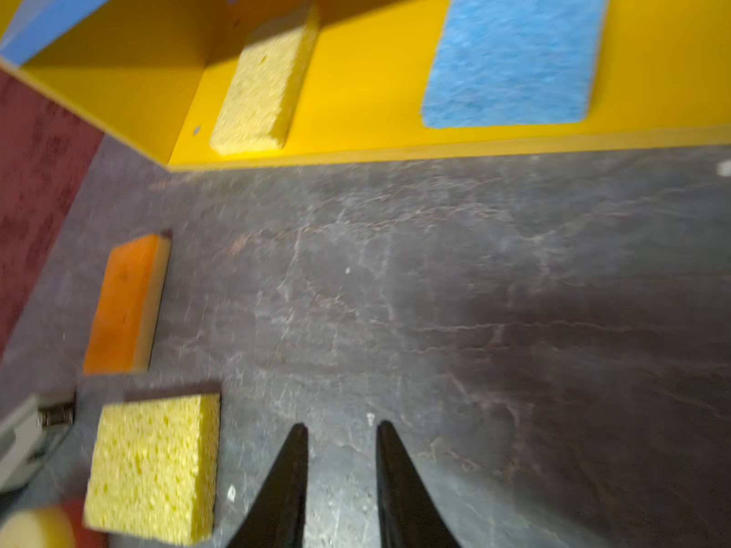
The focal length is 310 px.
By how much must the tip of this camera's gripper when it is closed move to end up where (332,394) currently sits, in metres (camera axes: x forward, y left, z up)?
(0.080, 0.011, -0.015)

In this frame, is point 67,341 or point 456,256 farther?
point 67,341

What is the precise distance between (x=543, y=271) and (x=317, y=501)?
0.16 m

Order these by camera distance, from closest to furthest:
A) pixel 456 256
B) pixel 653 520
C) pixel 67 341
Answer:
1. pixel 653 520
2. pixel 456 256
3. pixel 67 341

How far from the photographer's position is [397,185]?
7.80 inches

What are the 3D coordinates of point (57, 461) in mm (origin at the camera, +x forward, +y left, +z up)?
(266, 293, -166)

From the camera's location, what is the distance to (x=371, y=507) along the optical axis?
0.15m

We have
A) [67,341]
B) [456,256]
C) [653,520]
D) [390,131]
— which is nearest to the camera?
[653,520]

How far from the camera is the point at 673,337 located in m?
0.13

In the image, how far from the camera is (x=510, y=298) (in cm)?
15.5

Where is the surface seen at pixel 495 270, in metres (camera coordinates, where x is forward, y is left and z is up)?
(0.161, -0.064, 0.002)

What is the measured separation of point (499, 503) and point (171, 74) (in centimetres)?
41.7

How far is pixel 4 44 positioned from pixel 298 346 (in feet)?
0.91

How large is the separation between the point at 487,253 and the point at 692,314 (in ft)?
0.24

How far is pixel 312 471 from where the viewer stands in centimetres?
16.9

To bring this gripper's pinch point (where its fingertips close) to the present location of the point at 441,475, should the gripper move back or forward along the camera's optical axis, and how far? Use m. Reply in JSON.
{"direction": "forward", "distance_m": 0.050}

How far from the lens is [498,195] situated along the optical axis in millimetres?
171

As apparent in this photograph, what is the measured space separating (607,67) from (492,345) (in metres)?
0.13

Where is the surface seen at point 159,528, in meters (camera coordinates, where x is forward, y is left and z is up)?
(0.181, 0.128, -0.147)

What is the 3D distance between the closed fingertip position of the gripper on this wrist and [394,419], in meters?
0.07

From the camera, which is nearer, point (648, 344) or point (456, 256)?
point (648, 344)

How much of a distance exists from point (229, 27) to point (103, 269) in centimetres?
29.8

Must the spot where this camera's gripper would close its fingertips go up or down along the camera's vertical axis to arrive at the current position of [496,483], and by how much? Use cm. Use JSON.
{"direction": "down", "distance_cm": 3.3}

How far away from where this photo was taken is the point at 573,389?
0.14 meters

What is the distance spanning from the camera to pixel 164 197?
31.4cm

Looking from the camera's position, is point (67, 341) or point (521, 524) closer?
point (521, 524)

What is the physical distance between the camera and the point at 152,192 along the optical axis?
329 mm
